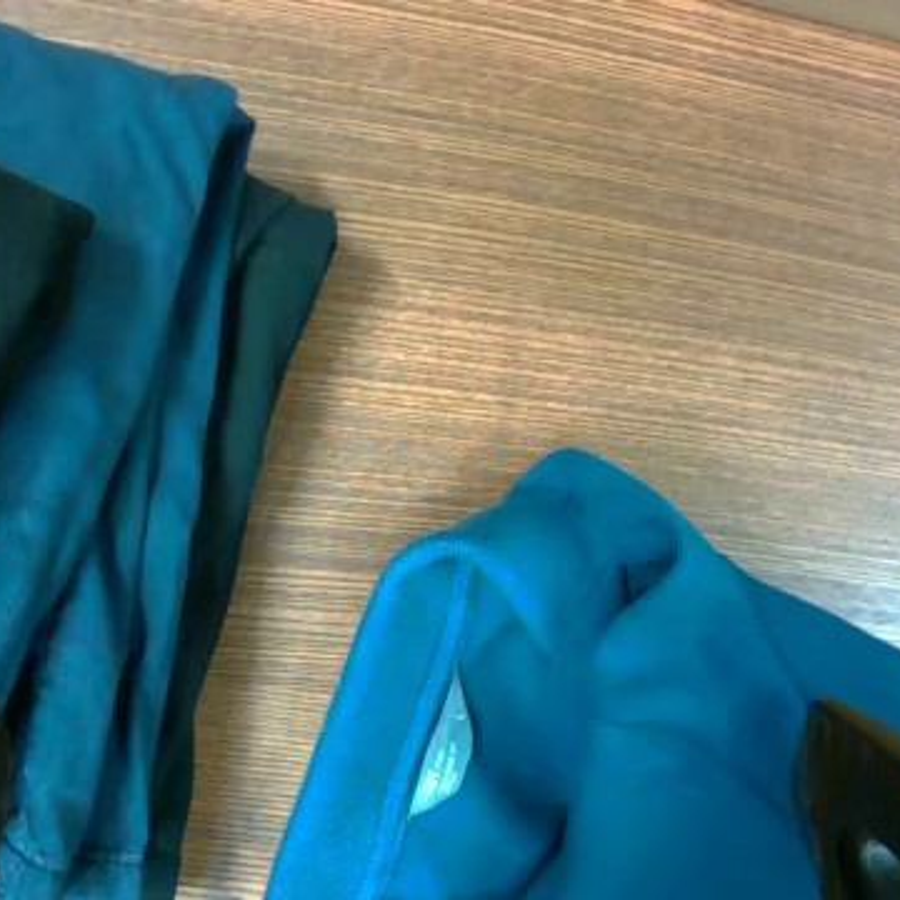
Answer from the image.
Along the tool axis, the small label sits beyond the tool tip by 5.0 inches.
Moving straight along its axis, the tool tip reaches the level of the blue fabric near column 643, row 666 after 5.2 inches.
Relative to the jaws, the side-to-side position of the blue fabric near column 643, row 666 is 3.0 inches to the right.
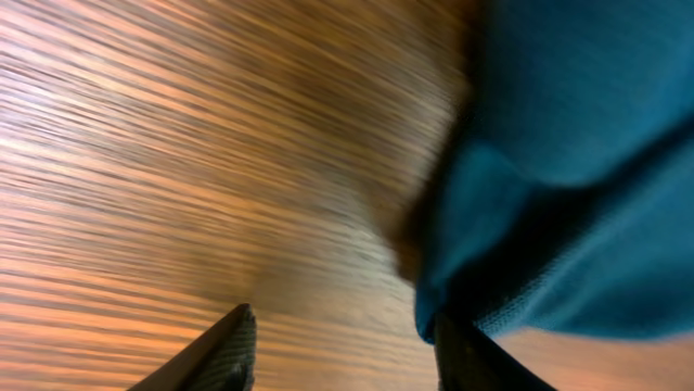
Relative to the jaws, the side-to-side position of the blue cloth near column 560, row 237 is 2.2 inches to the right.
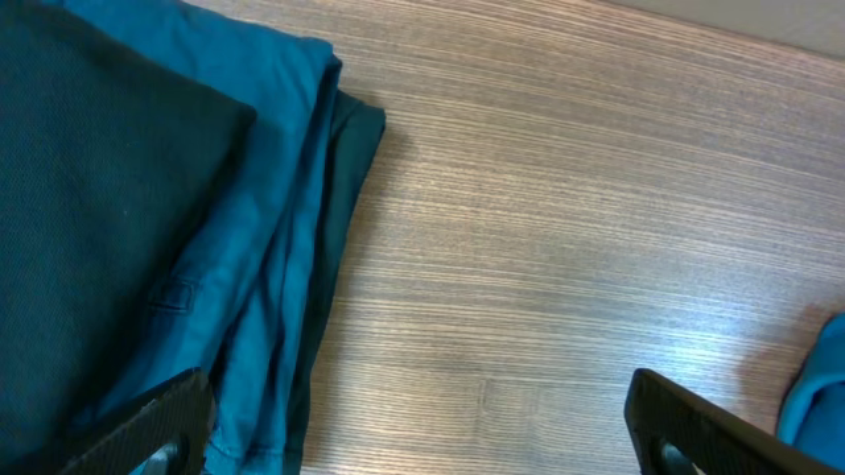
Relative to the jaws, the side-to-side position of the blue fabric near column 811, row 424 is 10.7 inches to the right.
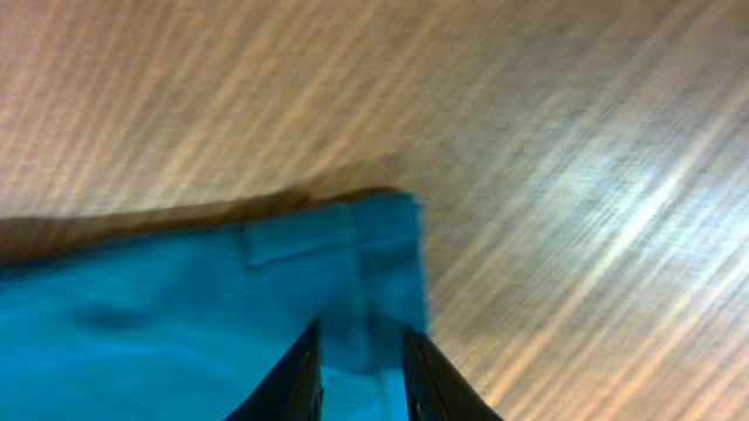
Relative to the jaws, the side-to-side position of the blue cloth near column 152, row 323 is 2.3 inches to the left.
